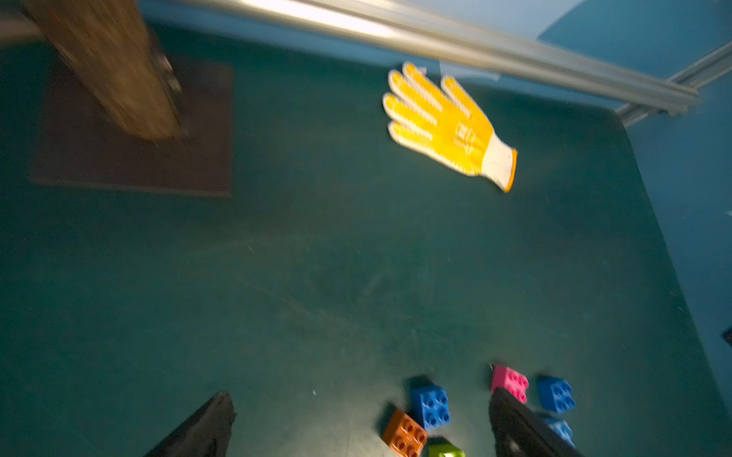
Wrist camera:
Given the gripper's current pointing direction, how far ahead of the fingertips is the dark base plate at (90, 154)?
6.6 inches in the pointing direction.
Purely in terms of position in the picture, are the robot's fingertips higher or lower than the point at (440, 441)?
In the picture, the robot's fingertips appear higher than the point at (440, 441).
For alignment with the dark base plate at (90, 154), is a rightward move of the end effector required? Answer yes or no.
no
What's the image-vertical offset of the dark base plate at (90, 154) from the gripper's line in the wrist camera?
Should be 2.0 inches up.
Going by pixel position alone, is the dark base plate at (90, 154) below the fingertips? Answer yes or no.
No.
